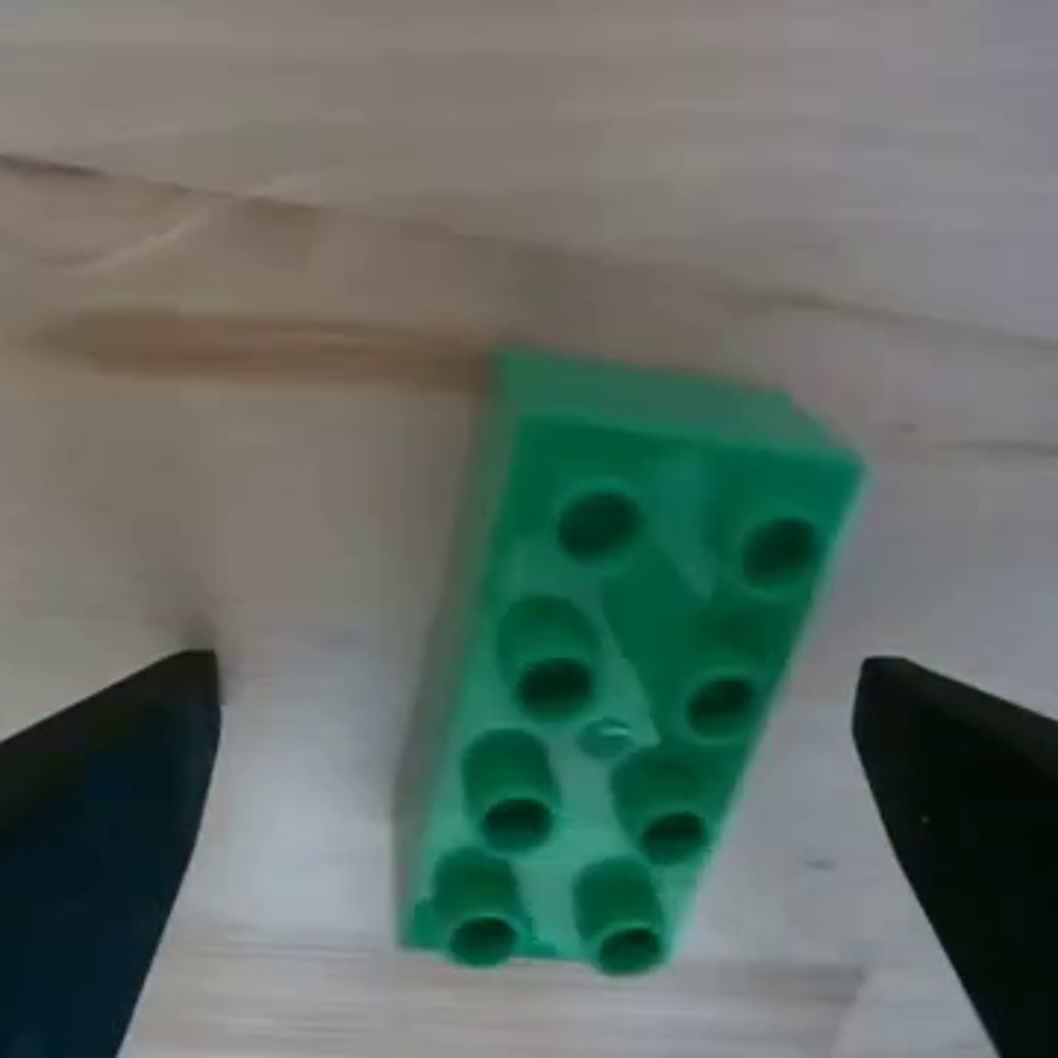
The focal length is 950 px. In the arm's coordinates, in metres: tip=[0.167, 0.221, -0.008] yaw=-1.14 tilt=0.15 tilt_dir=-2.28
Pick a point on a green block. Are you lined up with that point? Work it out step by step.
Green block: pixel (633, 700)
Where the gripper would land: (545, 683)
Gap right in the image: about 0.005 m
Gap up in the image: about 0.011 m
Image right, in the arm's axes = (cos(yaw), sin(yaw)) = (cos(-1.14), sin(-1.14)) = (0.418, -0.909)
Image up, in the arm's axes = (-sin(yaw), cos(yaw)) = (0.909, 0.418)
Move = gap right * image right + gap up * image up = 0.005 * (0.418, -0.909) + 0.011 * (0.909, 0.418) = (0.012, 0.000) m
Goal = tip + move = (0.167, 0.221) + (0.012, 0.000) = (0.179, 0.221) m
Length of the move = sqrt(0.012^2 + 0.000^2) = 0.012 m
Lined up (within 0.02 m)? 0.012 < 0.02, so yes
